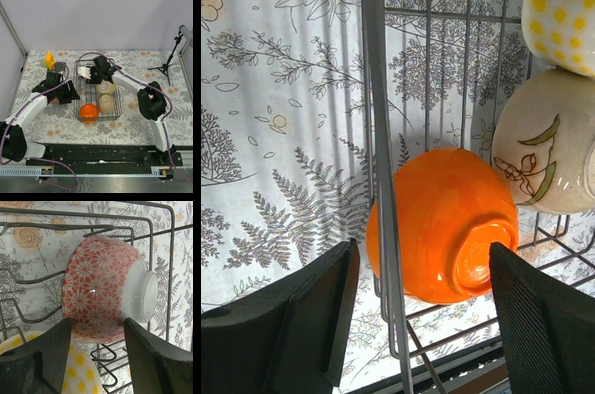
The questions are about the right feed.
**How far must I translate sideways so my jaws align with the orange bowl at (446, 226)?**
Roughly 0.014 meters to the right for the orange bowl at (446, 226).

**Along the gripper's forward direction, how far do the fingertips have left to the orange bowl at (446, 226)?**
0.040 meters forward.

